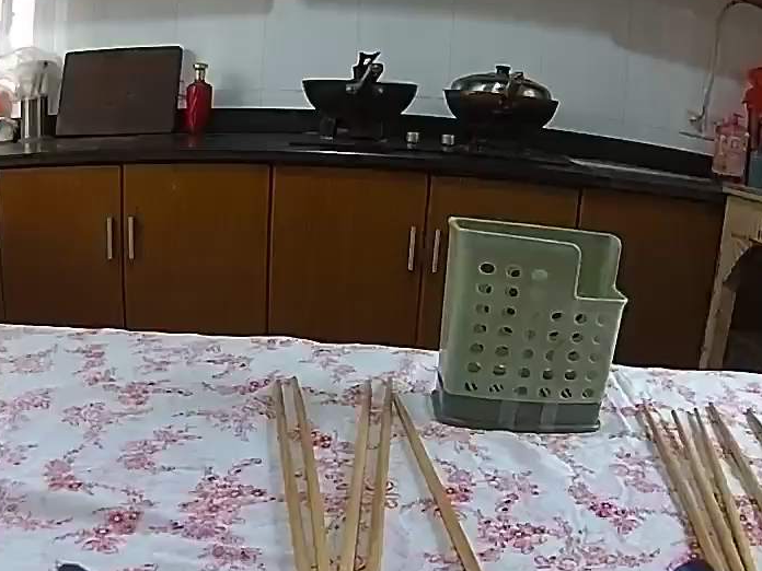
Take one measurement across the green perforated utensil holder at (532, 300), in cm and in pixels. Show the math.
Physical span ≈ 12.9 cm
Edges: (442, 319), (616, 336)
Apparent span = √((616 - 442)² + (336 - 319)²) = 175 px
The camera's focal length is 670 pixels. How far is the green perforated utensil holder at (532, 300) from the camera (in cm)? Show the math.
Distance from the camera = focal length · physical span / apparent span = 670 · 12.9 / 175 = 49.4 cm
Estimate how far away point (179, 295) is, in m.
1.64
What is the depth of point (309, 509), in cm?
37.2
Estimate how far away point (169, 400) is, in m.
0.49
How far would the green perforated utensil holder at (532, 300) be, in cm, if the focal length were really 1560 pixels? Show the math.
Distance from the camera = focal length · physical span / apparent span = 1560 · 12.9 / 175 = 115.0 cm
